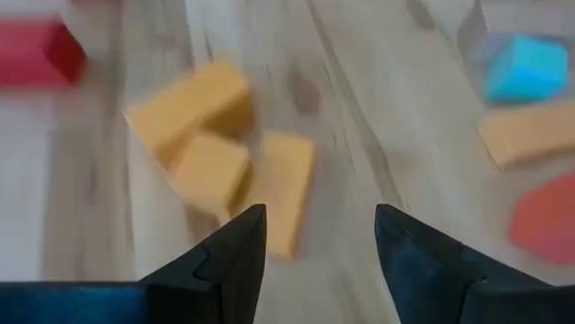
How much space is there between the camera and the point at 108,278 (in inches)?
6.02

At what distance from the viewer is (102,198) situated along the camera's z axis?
0.170 meters

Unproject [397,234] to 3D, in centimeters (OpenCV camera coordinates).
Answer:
(3.0, 2.0, 8.6)

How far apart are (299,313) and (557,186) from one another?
0.129 metres

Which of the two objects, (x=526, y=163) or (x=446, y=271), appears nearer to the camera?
(x=446, y=271)

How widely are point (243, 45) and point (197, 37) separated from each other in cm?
3.3

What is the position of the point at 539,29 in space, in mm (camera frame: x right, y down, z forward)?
(157, -82, 193)

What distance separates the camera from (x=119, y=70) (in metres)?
0.207

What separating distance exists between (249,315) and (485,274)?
0.056 metres

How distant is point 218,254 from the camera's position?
0.070m

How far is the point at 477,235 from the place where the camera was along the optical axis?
16.5cm

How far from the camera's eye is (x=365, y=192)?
0.174 metres

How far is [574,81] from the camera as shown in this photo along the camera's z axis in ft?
0.697

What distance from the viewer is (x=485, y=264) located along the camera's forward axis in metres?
0.064

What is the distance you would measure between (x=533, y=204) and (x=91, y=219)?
8.59 inches

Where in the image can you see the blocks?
[226,162]

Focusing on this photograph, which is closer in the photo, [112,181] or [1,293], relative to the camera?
[1,293]

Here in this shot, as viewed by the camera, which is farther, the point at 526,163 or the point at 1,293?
the point at 526,163
